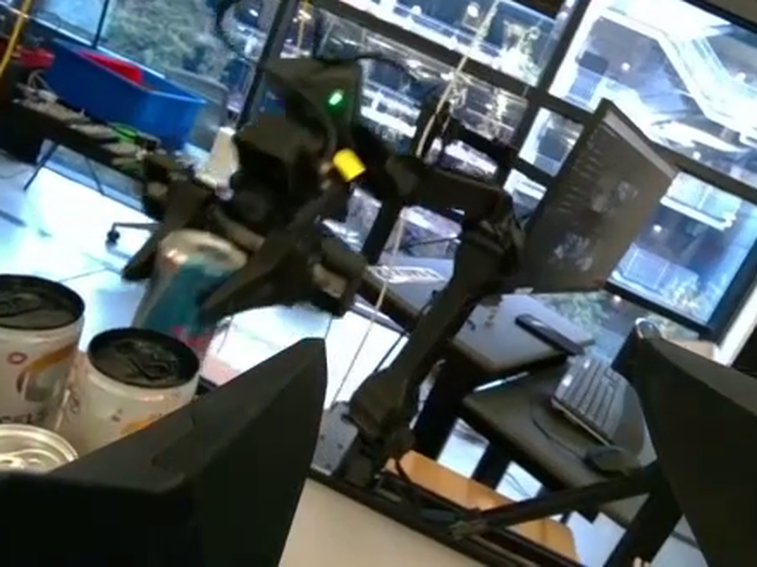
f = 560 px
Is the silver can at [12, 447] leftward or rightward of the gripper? Left.
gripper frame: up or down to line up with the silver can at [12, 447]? Down.
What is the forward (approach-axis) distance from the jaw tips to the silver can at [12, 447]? 4 in.
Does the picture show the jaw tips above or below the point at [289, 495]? Above.
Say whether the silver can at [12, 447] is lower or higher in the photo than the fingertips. Lower.
